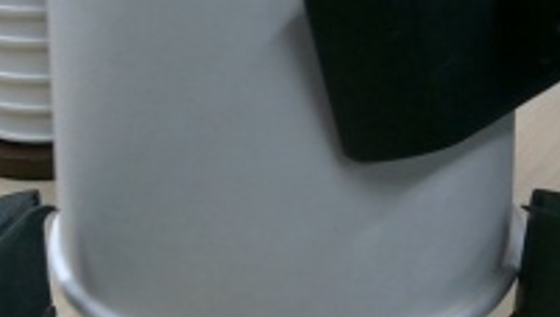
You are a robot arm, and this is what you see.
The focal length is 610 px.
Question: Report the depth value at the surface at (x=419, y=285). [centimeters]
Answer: 9.8 cm

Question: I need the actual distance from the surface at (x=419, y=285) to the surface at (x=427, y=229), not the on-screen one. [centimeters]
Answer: 0.9 cm

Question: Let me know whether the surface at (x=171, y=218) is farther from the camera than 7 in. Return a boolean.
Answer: False

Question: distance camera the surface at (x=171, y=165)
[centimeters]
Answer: 8.8 cm

